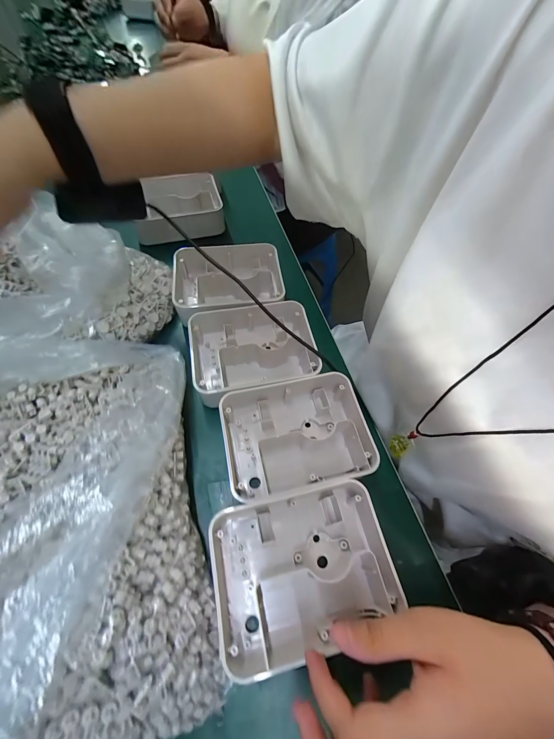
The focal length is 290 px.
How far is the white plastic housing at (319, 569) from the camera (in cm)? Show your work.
Opposite edges: (216, 608), (388, 550)
Physical span ≈ 14.1 cm
Span in pixels = √((388 - 216)² + (608 - 550)²) = 182 px
Distance = focal length × physical span / span in pixels = 290 × 14.1 / 182 = 22.5 cm
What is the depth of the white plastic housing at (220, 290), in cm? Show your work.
Opposite edges: (172, 285), (284, 285)
Physical span ≈ 13.8 cm
Span in pixels = 284 - 172 = 112 px
Distance = focal length × physical span / span in pixels = 290 × 13.8 / 112 = 35.7 cm
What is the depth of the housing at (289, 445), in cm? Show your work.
Opposite edges: (225, 453), (367, 425)
Physical span ≈ 13.7 cm
Span in pixels = √((367 - 225)² + (453 - 425)²) = 145 px
Distance = focal length × physical span / span in pixels = 290 × 13.7 / 145 = 27.4 cm
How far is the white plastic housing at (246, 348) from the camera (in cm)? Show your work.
Opposite edges: (191, 369), (311, 329)
Physical span ≈ 13.8 cm
Span in pixels = √((311 - 191)² + (369 - 329)²) = 126 px
Distance = focal length × physical span / span in pixels = 290 × 13.8 / 126 = 31.8 cm
